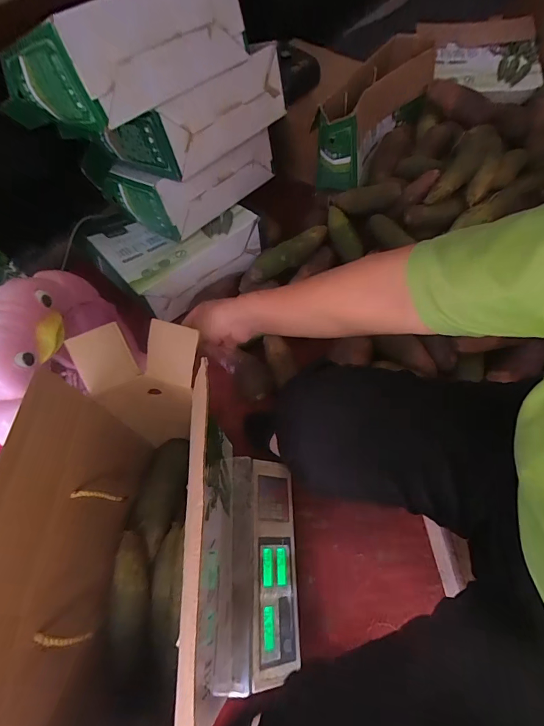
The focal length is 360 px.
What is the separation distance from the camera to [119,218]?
0.981 meters

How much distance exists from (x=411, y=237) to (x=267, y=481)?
0.663 metres

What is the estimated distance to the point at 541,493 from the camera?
0.273 meters

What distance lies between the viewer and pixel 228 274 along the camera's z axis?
940 millimetres

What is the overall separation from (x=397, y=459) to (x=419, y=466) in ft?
0.077

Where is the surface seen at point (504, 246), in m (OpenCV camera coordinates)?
(0.160, -0.081, 0.248)

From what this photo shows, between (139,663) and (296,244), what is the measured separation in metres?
0.791

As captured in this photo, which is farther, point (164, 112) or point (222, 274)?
point (222, 274)

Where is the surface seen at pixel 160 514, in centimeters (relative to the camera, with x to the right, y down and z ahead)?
(-16.6, 22.6, 53.5)

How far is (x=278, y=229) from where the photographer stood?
0.998 meters

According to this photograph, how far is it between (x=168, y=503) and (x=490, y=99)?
1.362m

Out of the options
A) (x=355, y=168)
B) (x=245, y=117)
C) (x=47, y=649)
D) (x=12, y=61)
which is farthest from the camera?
(x=355, y=168)

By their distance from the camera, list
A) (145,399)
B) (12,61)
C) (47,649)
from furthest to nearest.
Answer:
(12,61)
(145,399)
(47,649)

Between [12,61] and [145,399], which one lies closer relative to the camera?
[145,399]

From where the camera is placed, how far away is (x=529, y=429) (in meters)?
0.286

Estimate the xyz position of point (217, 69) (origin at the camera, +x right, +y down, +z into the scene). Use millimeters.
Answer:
(-113, -608, 745)

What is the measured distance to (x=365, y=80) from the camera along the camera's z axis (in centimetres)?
101.4

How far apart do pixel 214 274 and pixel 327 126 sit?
433 millimetres

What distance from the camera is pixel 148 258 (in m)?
0.861

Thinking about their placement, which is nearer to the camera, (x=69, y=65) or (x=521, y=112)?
(x=69, y=65)

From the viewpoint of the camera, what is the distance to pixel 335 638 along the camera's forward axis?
1.945 ft

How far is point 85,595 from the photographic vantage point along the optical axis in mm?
418

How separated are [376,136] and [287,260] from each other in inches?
19.47
